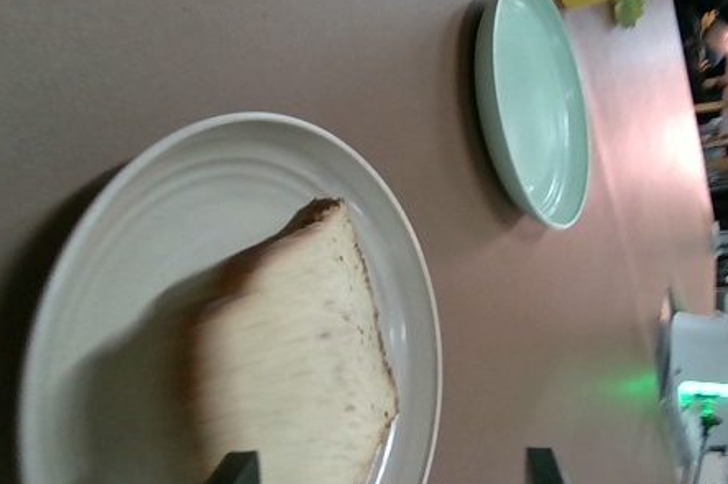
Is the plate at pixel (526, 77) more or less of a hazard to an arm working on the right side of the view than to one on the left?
More
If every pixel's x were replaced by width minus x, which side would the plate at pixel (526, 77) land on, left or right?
Left
